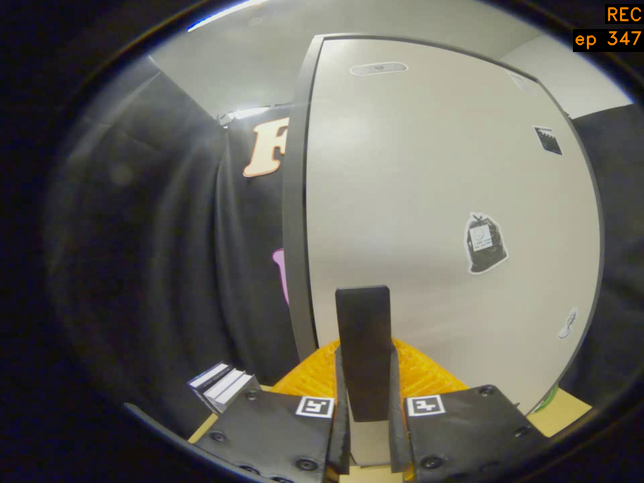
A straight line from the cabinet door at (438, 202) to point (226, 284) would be eighty-two centimetres long.
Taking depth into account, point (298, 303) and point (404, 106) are twenty-one centimetres apart.
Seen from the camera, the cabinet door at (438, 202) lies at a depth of fourteen centimetres.
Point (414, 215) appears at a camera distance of fifteen centimetres.
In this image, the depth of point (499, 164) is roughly thirteen centimetres.
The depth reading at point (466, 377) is thirteen centimetres.
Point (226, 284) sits seventy-eight centimetres from the camera.
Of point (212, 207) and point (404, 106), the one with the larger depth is point (212, 207).
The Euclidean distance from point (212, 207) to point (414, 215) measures ninety centimetres.
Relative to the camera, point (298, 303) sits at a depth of sixteen centimetres.
